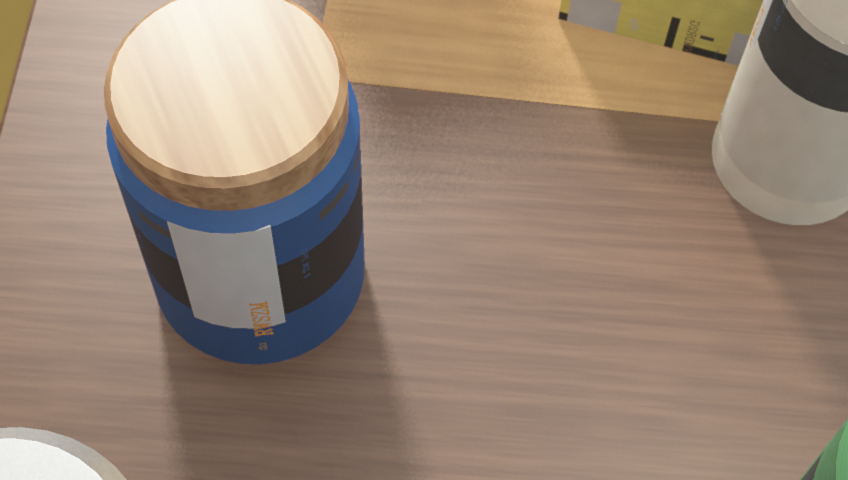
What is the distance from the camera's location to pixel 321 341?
42.9 centimetres

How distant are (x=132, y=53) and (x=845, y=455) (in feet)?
0.652

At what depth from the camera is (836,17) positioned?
1.219 ft

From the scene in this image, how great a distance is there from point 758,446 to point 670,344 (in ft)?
0.136

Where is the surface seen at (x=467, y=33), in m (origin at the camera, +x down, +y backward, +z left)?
(-0.074, -0.495, -0.016)

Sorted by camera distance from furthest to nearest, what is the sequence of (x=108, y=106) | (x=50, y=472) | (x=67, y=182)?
1. (x=67, y=182)
2. (x=108, y=106)
3. (x=50, y=472)

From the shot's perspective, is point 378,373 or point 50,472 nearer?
point 50,472

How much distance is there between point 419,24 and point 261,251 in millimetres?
160

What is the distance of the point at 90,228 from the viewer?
454 mm

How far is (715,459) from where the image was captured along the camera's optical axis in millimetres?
421

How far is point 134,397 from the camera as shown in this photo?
0.427 m

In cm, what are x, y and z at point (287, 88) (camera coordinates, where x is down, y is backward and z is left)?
(-3.8, -35.1, 3.4)

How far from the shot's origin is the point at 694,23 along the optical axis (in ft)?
1.567

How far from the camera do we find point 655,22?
19.03 inches

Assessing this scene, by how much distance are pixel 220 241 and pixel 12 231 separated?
0.127 meters

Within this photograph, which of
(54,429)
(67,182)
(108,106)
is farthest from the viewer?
(67,182)

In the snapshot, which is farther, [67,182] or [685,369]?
[67,182]

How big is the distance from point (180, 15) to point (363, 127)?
0.407 ft

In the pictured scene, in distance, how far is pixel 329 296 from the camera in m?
0.408

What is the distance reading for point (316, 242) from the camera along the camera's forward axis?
37.5 cm

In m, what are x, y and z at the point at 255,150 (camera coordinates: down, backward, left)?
(-0.022, -0.342, 0.041)

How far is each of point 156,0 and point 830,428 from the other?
0.274 m

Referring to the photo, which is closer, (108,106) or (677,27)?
(108,106)
